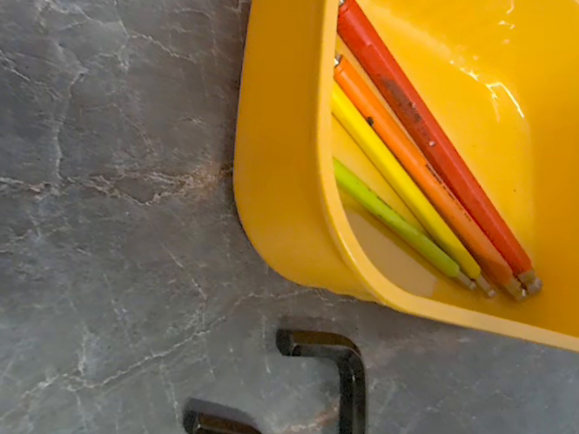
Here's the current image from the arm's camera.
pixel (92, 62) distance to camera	202 mm
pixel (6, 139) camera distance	178 mm
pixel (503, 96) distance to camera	379 mm
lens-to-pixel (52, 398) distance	182 mm
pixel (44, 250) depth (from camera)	184 mm
